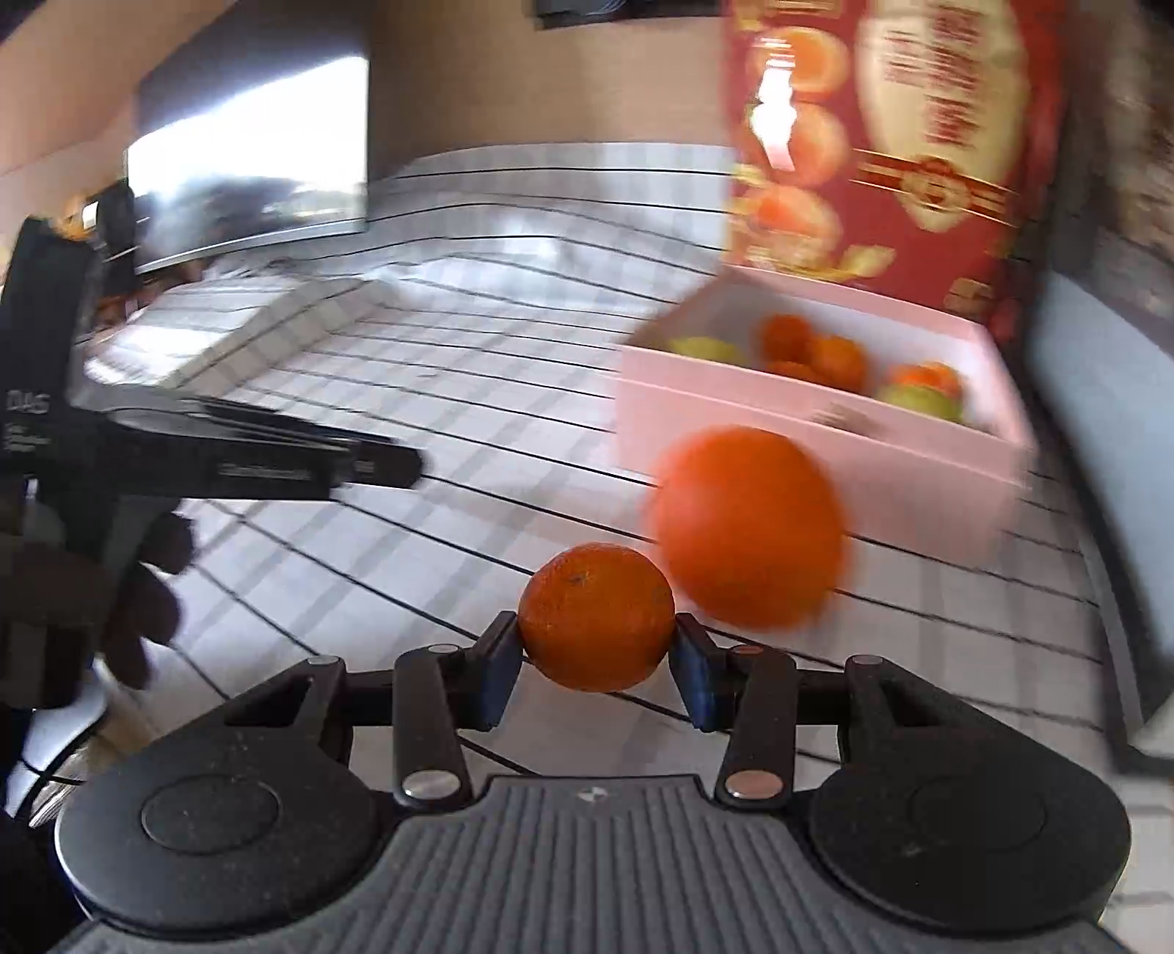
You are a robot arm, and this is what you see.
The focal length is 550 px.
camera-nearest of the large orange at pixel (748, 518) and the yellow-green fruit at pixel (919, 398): large orange
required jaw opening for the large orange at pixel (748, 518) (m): 0.06
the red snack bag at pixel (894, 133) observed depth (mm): 272
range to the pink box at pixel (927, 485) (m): 0.20
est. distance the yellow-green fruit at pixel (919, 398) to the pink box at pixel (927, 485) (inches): 2
